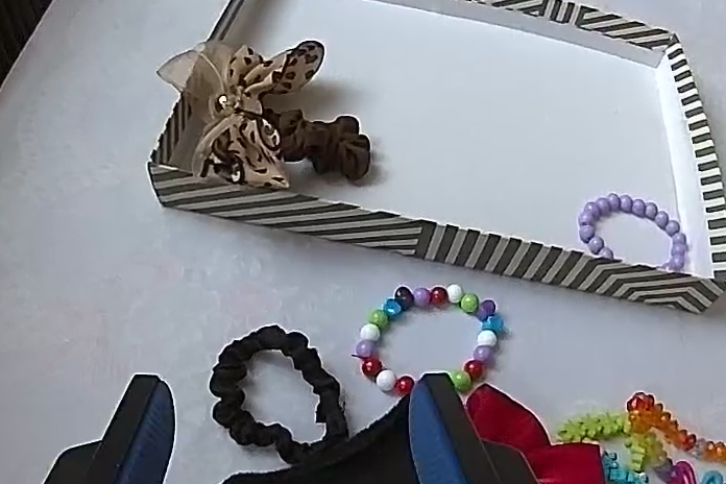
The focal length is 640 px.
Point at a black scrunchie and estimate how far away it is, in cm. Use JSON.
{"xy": [232, 365], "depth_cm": 29.3}
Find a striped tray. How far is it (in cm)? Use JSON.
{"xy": [284, 210], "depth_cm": 33.4}
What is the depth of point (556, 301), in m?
0.326
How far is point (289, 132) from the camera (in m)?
0.366
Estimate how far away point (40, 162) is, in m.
0.378
